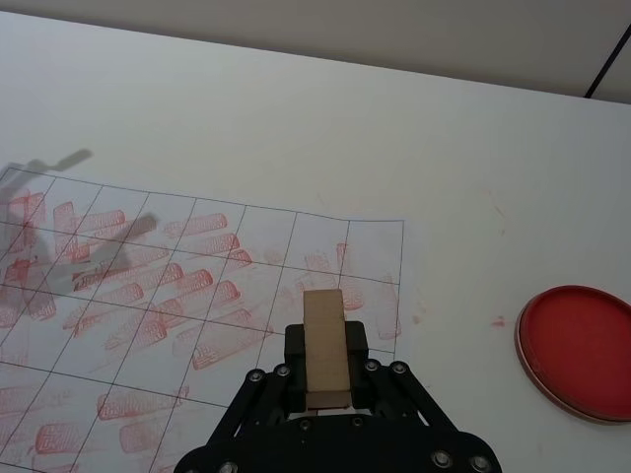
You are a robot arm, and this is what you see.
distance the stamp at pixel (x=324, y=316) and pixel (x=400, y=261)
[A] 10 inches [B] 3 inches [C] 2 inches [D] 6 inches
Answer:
B
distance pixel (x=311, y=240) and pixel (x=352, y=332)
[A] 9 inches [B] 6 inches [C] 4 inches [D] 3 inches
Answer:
D
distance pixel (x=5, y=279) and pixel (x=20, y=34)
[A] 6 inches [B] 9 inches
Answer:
B
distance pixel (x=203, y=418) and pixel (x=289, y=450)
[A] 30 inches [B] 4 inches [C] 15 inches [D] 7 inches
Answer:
B
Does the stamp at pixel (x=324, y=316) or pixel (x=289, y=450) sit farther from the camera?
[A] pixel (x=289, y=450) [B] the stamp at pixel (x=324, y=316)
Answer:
B
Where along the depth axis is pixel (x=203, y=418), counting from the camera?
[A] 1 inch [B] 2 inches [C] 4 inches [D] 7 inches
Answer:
D
